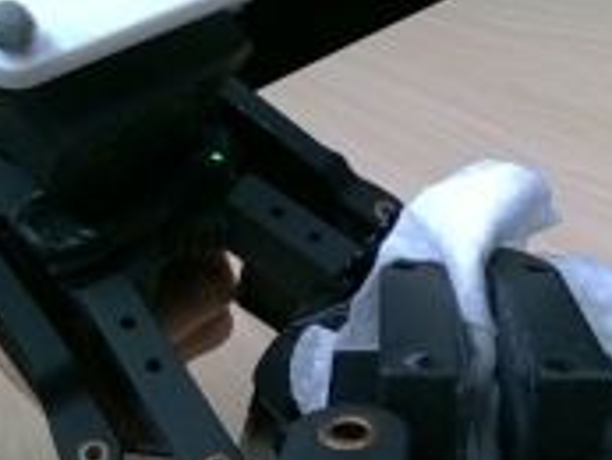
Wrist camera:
> distance from camera to pixel [157, 394]? Measure in mm.
147 mm
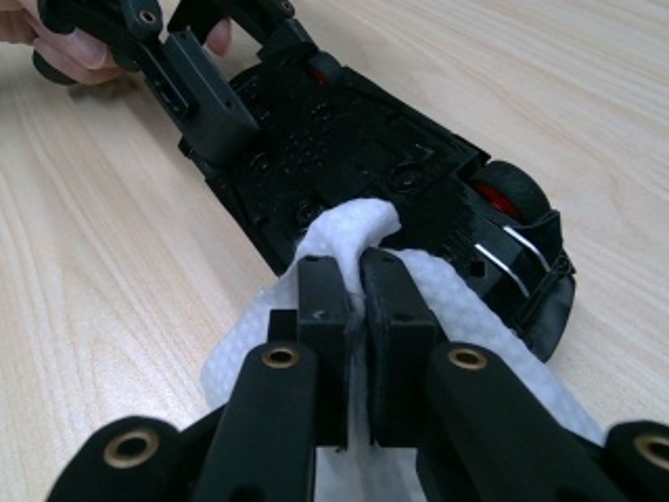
> distance from camera to pixel [377, 233]? Measure in mm.
100 mm
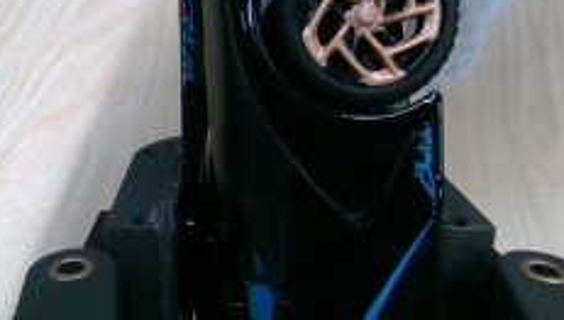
> distance from camera to pixel [128, 98]? Measure in mm.
193 mm
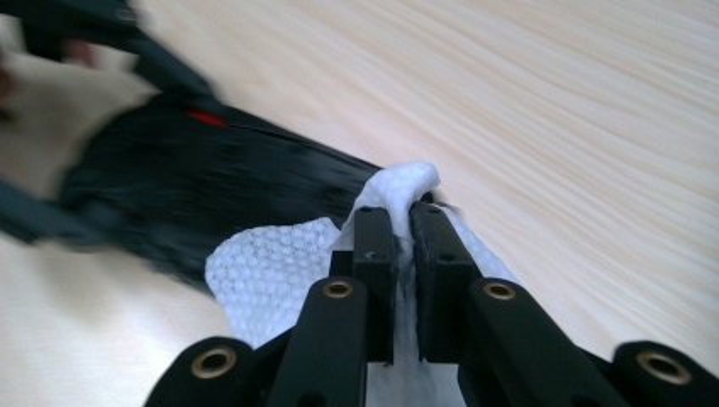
> distance from camera to pixel [133, 297]? Measure in mm.
142 mm
